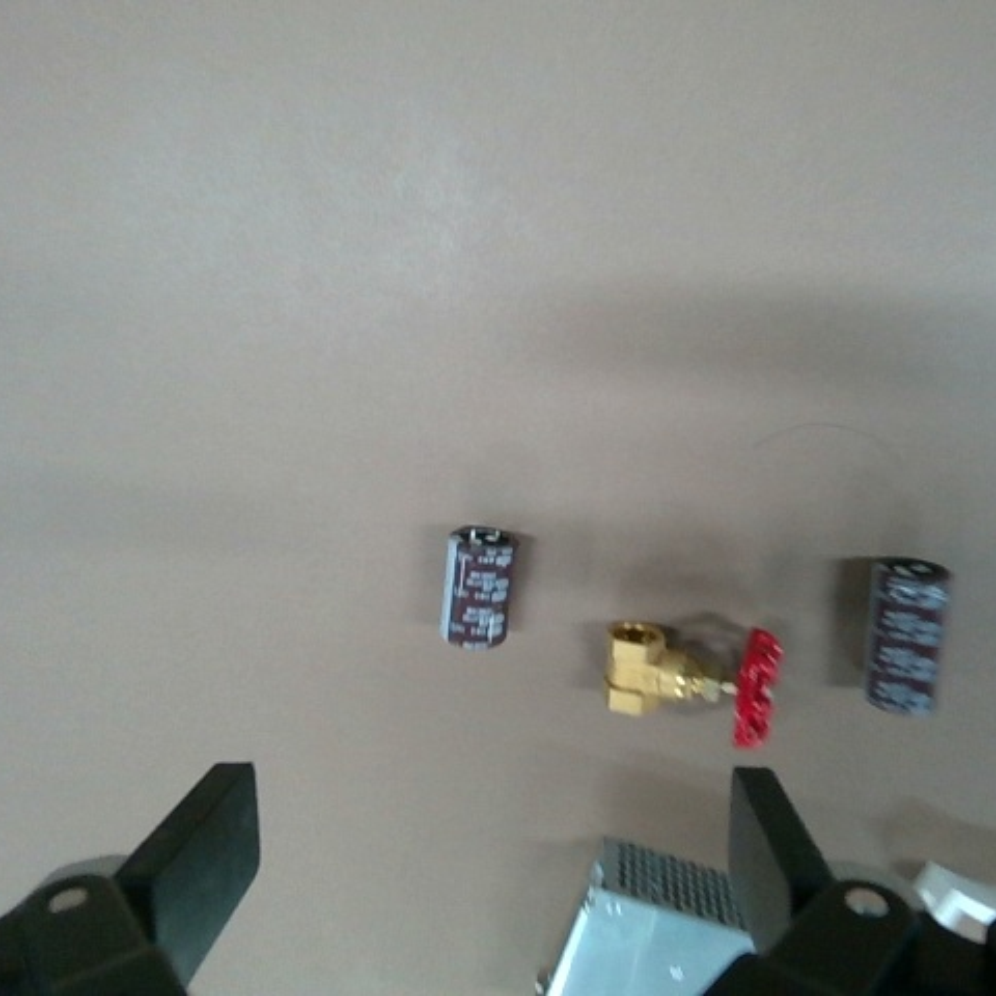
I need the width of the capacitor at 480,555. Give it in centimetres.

2.7 cm

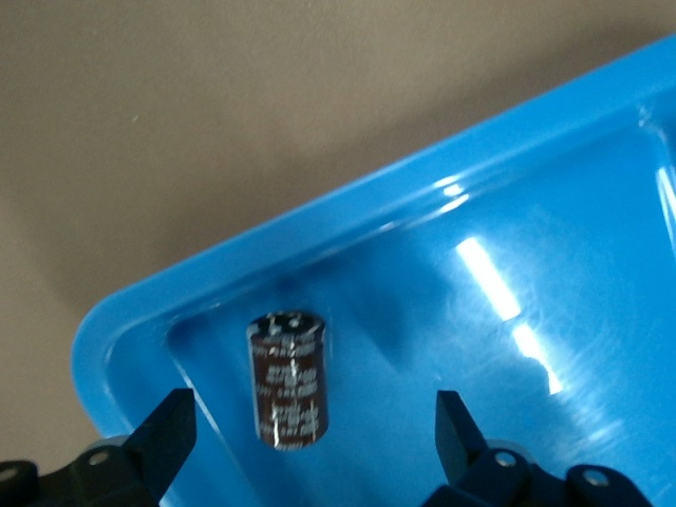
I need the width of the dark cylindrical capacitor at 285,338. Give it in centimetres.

2.6 cm

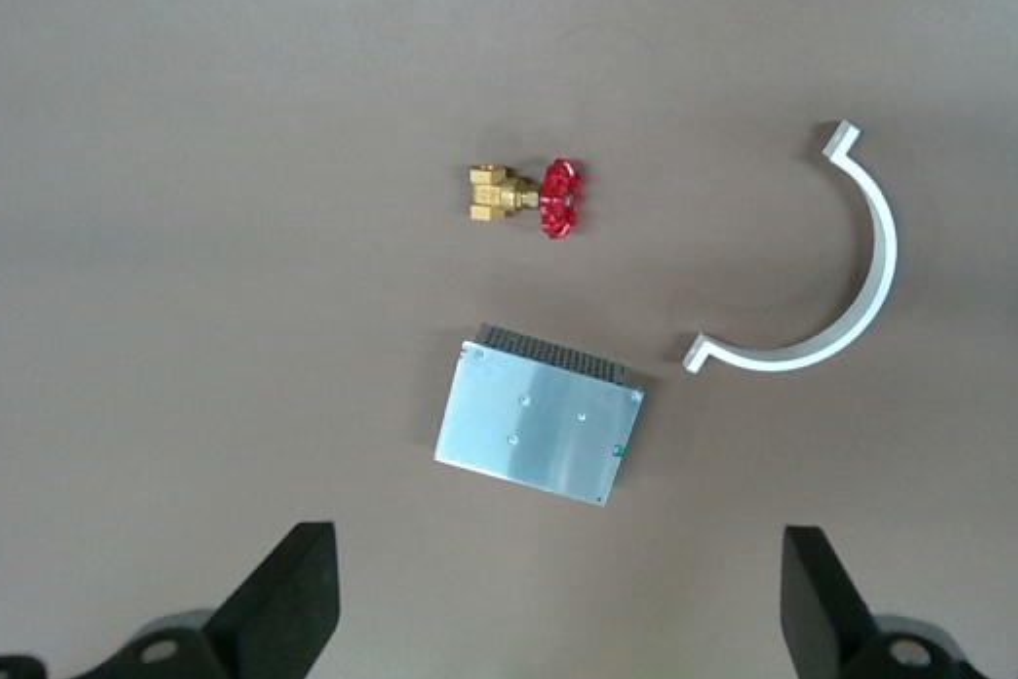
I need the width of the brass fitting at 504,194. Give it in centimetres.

4.3 cm

